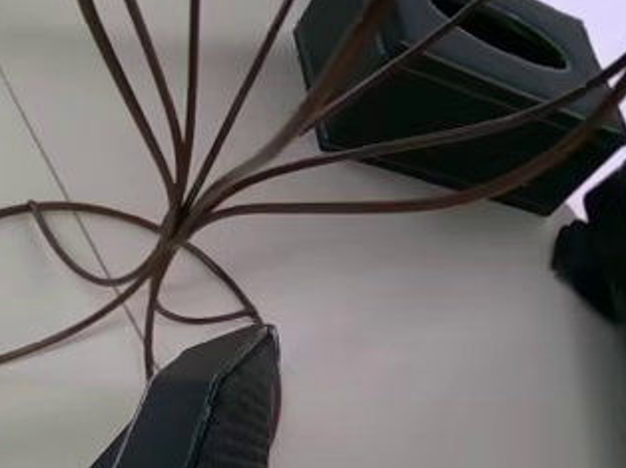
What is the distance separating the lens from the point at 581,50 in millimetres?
495

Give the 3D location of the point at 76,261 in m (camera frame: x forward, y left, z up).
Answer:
(0.308, 0.090, -0.011)

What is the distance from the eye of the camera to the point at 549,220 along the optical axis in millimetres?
522

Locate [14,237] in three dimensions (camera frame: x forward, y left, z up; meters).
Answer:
(0.303, 0.112, -0.002)

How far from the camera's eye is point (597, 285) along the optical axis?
0.501 metres

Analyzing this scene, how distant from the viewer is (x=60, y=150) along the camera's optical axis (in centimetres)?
34.3

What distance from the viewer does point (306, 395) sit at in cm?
31.5

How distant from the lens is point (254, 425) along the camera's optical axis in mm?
87

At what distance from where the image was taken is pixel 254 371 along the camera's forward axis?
3.48 inches

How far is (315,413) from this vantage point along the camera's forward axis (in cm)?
31.2

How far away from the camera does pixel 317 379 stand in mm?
323

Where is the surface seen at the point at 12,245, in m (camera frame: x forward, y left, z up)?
(0.300, 0.112, -0.005)
